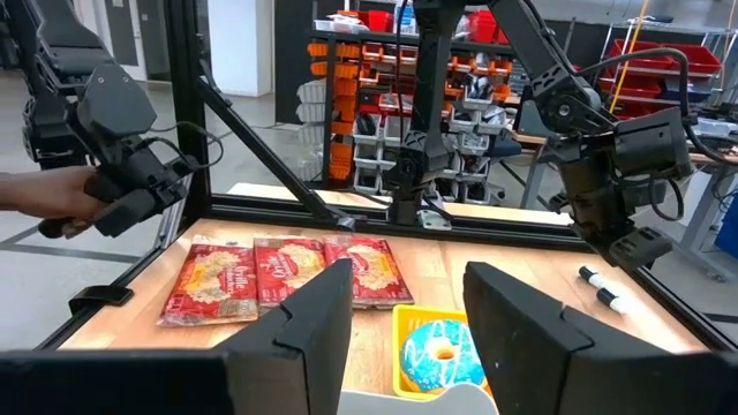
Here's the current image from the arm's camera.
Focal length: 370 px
What distance is pixel (645, 91) from the camera at? Answer: 373.7 centimeters
What's the depth of pixel (504, 19) in this frame? Answer: 45.9 centimeters
distance pixel (367, 164) and pixel (104, 240) Answer: 154.3 centimeters
How far off is pixel (185, 145) from whoever took this picture? Answer: 58.8 centimeters
Pixel (104, 240) is how far from the camera? Answer: 206.5 centimeters
Is it the case that pixel (366, 280) is closer to the camera than pixel (367, 164)? Write 1 for yes and 0 for no. Answer: 1
